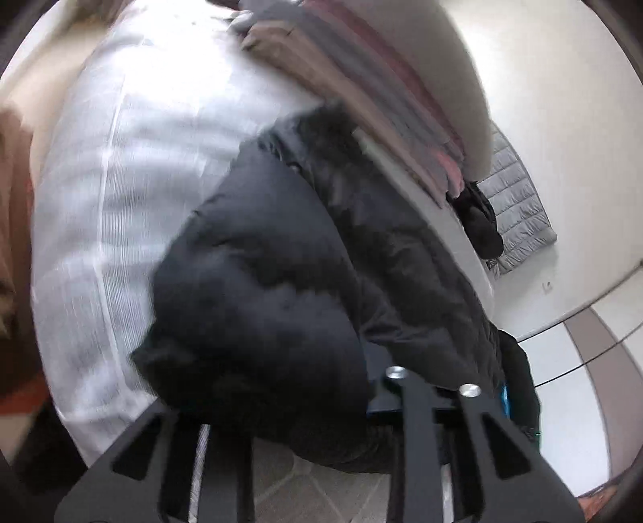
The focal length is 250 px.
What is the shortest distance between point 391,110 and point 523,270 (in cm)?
189.9

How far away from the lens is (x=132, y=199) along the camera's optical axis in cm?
14.6

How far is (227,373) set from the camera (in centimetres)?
6.8

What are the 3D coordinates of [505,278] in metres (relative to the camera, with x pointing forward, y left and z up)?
(1.729, -1.602, -0.106)

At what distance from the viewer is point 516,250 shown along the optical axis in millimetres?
1550

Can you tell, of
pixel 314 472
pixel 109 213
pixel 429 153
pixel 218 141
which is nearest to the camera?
pixel 109 213

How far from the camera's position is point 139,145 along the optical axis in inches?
6.45

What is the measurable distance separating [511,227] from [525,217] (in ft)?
0.53

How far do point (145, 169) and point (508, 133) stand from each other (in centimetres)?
236.2

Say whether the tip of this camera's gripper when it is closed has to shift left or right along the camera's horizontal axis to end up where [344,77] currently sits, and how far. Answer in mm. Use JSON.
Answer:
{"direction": "right", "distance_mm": 58}

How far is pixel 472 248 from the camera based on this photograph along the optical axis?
1180 mm

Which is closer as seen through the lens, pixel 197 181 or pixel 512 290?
pixel 197 181

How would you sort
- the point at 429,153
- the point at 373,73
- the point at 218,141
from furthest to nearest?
the point at 429,153 > the point at 373,73 > the point at 218,141

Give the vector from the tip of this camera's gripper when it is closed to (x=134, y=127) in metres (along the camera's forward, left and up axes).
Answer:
(0.032, 0.181, 0.169)

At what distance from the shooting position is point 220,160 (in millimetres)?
231

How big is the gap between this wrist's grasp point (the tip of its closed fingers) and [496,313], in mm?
2332

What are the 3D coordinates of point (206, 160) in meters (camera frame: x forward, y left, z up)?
(0.217, 0.115, 0.106)

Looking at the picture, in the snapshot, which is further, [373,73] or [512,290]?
[512,290]

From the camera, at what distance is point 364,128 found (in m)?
0.60

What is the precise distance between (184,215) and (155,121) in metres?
0.13

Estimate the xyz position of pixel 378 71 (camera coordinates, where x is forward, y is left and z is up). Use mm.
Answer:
(476, -146, 493)

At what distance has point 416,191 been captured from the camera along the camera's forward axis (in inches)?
29.94

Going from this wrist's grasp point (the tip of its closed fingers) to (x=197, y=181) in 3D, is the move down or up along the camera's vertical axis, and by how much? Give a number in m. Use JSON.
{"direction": "up", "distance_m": 0.112}

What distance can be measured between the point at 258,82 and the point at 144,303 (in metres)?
0.45

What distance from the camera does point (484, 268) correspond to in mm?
1296

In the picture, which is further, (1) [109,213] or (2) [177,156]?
(2) [177,156]

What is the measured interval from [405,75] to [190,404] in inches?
29.03
